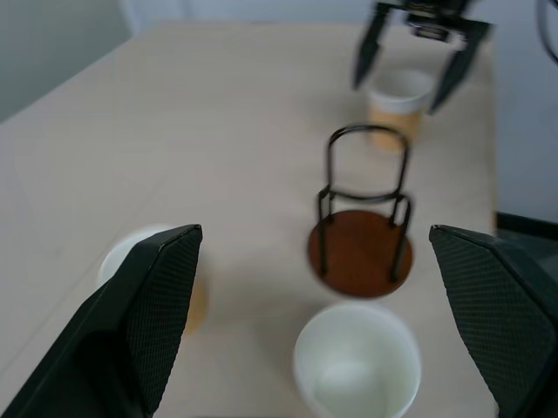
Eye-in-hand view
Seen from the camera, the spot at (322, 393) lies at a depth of 266 mm.
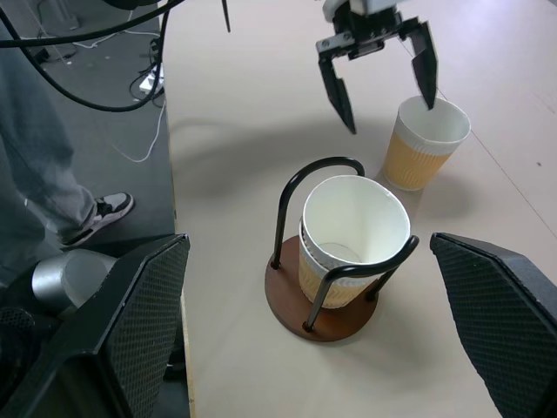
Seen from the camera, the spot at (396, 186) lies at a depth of 396 mm.
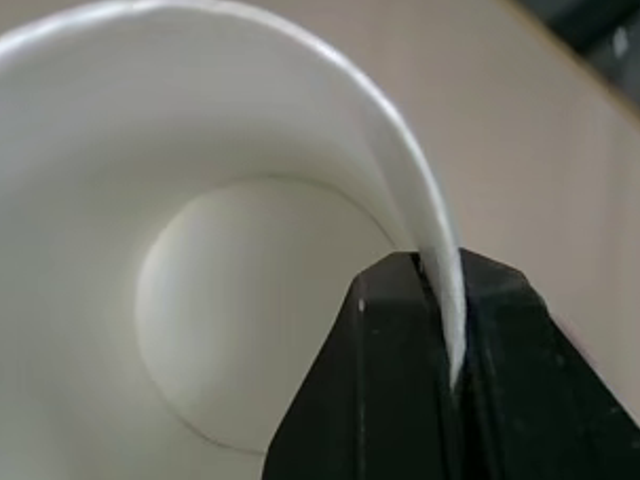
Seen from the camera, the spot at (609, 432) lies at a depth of 63 mm.
